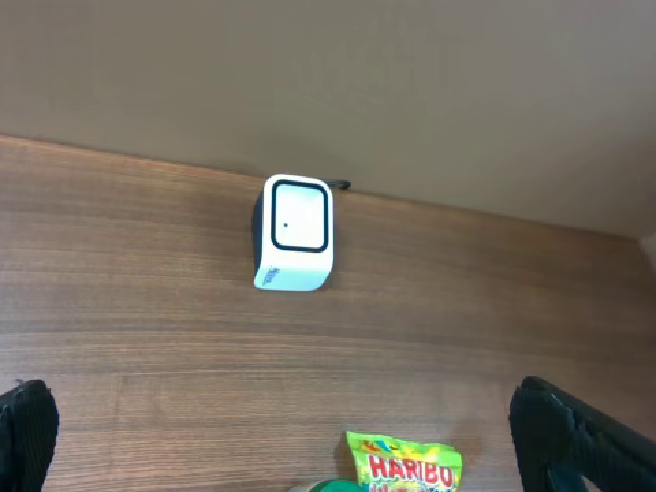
How far away from the viewer does the spot at (506, 44) sit? I need it in cm. Format: JSON
Answer:
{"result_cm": 49.0}
Find the real distance, not the image one, between the spot at (192, 250) and the spot at (47, 294). I need it in cm. Format: JSON
Answer:
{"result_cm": 16.4}
I need to know: is the spot at (47, 294) over 19 centimeters from the camera? Format: JSON
Answer:
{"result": true}
For the spot at (168, 366) and the spot at (444, 81), which is farther from the camera? Format: JSON
Answer:
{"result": "spot at (444, 81)"}
